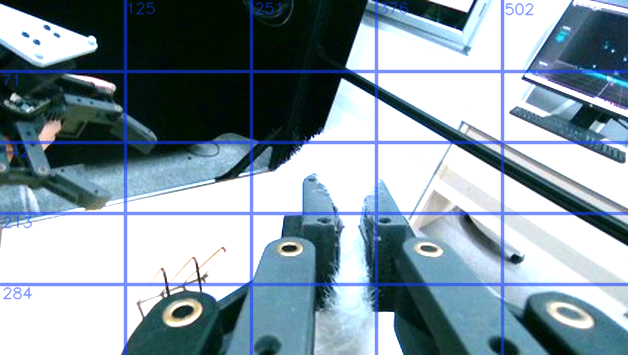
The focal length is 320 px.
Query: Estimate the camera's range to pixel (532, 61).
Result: 143.6 centimeters
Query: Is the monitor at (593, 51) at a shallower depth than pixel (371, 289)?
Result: No
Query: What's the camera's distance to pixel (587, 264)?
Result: 114.2 centimeters
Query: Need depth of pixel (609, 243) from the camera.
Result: 108.5 centimeters
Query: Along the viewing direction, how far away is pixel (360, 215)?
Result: 9.5 centimeters
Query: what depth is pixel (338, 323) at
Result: 8.4 centimeters
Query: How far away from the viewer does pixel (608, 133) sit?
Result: 143.6 centimeters
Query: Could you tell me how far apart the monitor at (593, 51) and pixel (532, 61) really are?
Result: 20.5 centimeters
